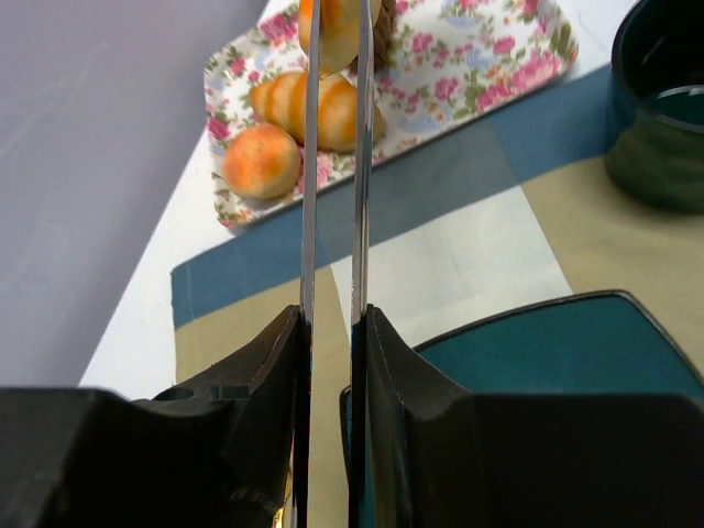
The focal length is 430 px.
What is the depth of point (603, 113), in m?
0.263
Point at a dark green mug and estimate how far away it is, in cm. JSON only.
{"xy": [656, 88], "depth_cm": 23.7}
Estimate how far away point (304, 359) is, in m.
0.131
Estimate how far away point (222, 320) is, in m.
0.340
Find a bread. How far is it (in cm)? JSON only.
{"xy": [262, 158], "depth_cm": 33.2}
